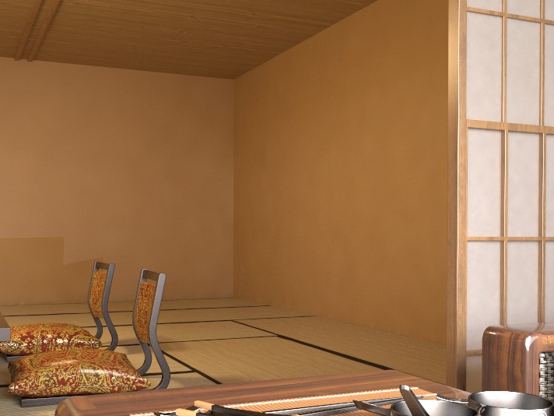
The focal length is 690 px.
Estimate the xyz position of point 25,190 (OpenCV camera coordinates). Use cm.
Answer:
(-257, -18, 692)

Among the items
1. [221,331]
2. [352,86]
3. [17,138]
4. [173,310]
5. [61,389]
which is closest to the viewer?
[61,389]

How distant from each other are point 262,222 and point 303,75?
5.26 feet

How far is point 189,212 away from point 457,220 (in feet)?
19.9

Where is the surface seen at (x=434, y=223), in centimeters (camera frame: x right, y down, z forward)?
(105, 10, 469)

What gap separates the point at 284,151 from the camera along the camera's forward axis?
6755 millimetres

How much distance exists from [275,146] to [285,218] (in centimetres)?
76

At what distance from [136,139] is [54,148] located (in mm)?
882

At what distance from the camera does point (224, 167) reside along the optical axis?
7.89 metres

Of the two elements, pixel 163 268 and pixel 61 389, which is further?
pixel 163 268

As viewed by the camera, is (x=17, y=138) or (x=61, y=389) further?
(x=17, y=138)

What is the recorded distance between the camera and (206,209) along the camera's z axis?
25.5 feet

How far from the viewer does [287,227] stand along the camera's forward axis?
6.66 m

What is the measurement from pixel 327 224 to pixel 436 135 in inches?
61.3

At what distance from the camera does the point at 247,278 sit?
7.52 metres

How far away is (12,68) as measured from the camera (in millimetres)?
6917

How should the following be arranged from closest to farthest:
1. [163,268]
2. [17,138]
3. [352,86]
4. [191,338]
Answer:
[191,338]
[352,86]
[17,138]
[163,268]

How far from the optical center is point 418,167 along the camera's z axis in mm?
4864

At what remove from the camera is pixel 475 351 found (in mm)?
1795

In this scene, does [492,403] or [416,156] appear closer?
[492,403]

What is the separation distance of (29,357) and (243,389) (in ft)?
8.08

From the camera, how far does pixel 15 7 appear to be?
5.41 m

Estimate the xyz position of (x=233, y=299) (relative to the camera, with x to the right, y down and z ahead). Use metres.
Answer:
(-0.48, 1.02, 7.66)
